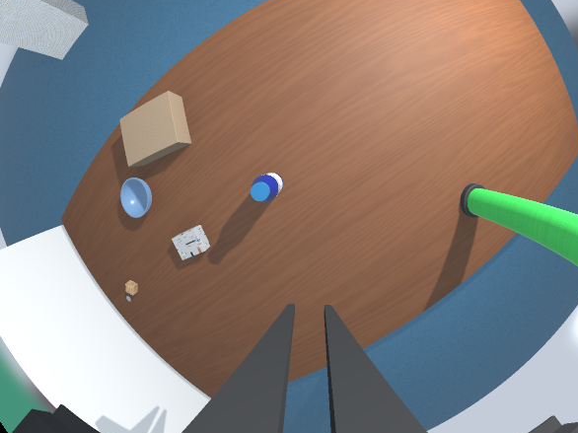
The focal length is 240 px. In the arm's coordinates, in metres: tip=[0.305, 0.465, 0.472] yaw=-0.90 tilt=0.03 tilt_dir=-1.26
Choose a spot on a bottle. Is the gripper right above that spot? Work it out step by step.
Bottle: at (263, 188)
Spot straight below the gripper: (307, 191)
Error right in the image ≈ -0.069 m
Error up in the image ≈ 0.022 m
Image right, in the arm's axes = (cos(yaw), sin(yaw)) = (cos(-0.90), sin(-0.90)) = (0.622, -0.783)
Image up, in the arm's axes = (-sin(yaw), cos(yaw)) = (0.783, 0.622)
Move = error right · image right + error up · image up = -0.069 · (0.622, -0.783) + 0.022 · (0.783, 0.622) = (-0.026, 0.068) m
Target = tip + move = (0.305, 0.465) + (-0.026, 0.068) = (0.279, 0.533) m
Distance to move = √((-0.026)² + 0.068²) = 0.073 m
Lined up (within 0.02 m)? 0.073 ≥ 0.02, so no
